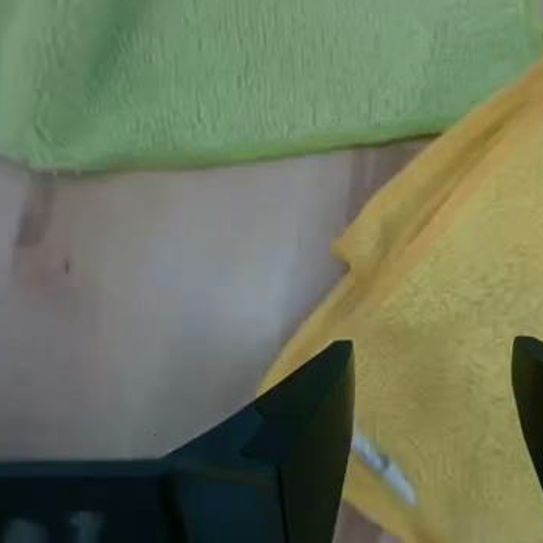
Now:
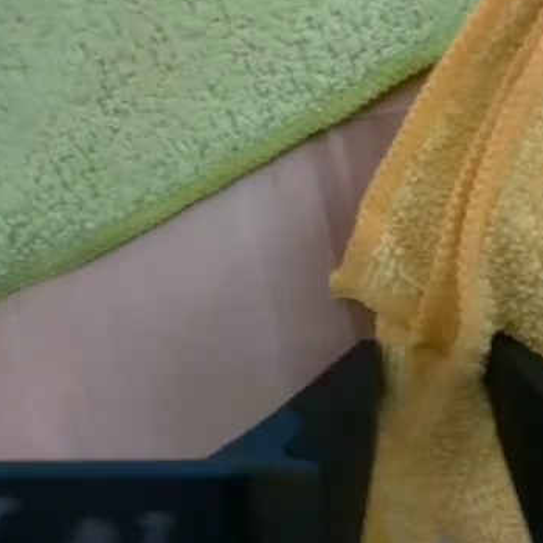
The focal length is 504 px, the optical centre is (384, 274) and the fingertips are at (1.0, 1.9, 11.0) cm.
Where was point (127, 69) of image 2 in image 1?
[262, 64]
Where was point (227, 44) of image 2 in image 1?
[327, 75]
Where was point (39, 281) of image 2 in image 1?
[156, 171]
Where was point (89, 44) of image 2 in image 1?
[244, 40]
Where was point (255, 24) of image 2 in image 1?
[347, 72]
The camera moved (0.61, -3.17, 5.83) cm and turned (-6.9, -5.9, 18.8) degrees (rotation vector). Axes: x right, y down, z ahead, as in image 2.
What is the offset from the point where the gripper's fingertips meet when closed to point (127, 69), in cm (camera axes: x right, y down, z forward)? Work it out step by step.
In image 1: (262, 64)
Lens distortion: small
With the camera's turn undone = (262, 64) rotated by (6.9, 5.9, -18.8) degrees = (238, 41)
Shift in x = 238 − 127 = 111 px
Pixels from centre = 238 − 384 = -146 px
Depth = (focal length × move right − pixels from centre × move ahead) / shift = (504 × 0.61 − (-146) × 5.83) / 111 = (307.44 − (-851.18)) / 111 = 1158.62 / 111 = 10.4 cm
Right of the camera = (x − centre x) × depth / focal length = (127 − 384) × 10.4 / 504 = -5.3 cm
Down from the camera = (y − centre y) × depth / focal length = (69 − 274) × 10.4 / 504 = -4.2 cm
Offset = (right, down, depth) − fingertips = (-5.3, -4.2, 10.4) − (1.0, 1.9, 11.0) = (-6.3, -6.1, -0.6) cm
Between the fingers? no
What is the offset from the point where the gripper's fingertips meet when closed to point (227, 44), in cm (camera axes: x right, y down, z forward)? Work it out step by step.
In image 1: (327, 75)
Lens distortion: small
With the camera's turn undone = (327, 75) rotated by (6.9, 5.9, -18.8) degrees = (303, 28)
Shift in x = 303 − 227 = 76 px
Pixels from centre = 303 − 384 = -81 px
Depth = (focal length × move right − pixels from centre × move ahead) / shift = (504 × 0.61 − (-81) × 5.83) / 76 = (307.44 − (-472.23)) / 76 = 779.67 / 76 = 10.3 cm
Right of the camera = (x − centre x) × depth / focal length = (227 − 384) × 10.3 / 504 = -3.2 cm
Down from the camera = (y − centre y) × depth / focal length = (44 − 274) × 10.3 / 504 = -4.7 cm
Offset = (right, down, depth) − fingertips = (-3.2, -4.7, 10.3) − (1.0, 1.9, 11.0) = (-4.2, -6.6, -0.7) cm
Between the fingers? no
